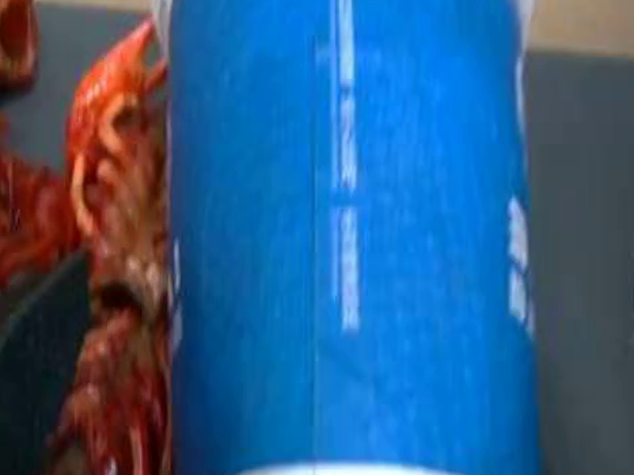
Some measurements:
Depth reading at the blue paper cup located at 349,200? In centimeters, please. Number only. 9.9
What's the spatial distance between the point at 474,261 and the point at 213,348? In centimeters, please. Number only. 4.1
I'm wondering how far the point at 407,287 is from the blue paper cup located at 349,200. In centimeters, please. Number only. 1.3
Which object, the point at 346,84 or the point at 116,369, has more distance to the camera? point at 116,369
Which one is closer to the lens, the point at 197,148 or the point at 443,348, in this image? point at 443,348
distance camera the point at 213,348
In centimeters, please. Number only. 10.3
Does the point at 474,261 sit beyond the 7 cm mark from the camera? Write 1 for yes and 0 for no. 1
